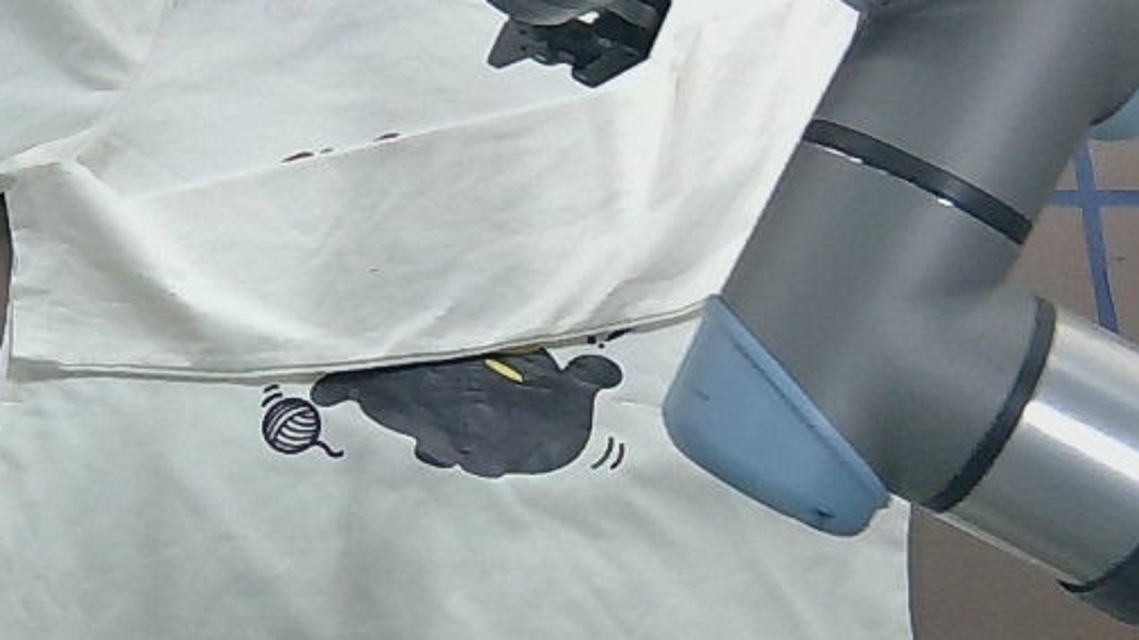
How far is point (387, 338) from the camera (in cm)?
86.1
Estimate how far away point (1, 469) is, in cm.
83.6
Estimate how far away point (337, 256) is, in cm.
88.5
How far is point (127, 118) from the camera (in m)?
0.903
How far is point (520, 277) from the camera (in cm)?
88.4
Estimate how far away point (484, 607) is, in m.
0.816
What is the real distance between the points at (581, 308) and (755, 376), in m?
0.395
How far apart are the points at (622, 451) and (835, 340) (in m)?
0.381
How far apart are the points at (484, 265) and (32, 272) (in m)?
0.250
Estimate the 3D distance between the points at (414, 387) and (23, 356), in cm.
21.3
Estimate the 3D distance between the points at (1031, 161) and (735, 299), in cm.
9.3
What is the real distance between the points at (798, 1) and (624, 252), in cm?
19.9
